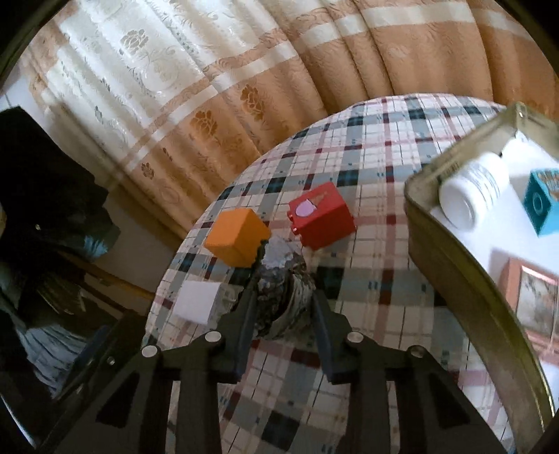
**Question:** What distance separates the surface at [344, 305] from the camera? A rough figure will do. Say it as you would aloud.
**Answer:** Thirteen centimetres.

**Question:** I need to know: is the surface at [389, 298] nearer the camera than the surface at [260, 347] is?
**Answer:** Yes.

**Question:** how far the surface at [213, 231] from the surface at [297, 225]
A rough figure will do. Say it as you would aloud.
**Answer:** Eight centimetres.

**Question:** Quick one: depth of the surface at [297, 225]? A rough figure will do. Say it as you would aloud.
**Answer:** Fifteen centimetres.

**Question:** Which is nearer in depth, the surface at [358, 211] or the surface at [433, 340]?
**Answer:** The surface at [433, 340].

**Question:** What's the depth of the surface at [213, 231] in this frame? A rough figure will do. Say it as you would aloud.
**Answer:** Nineteen centimetres.

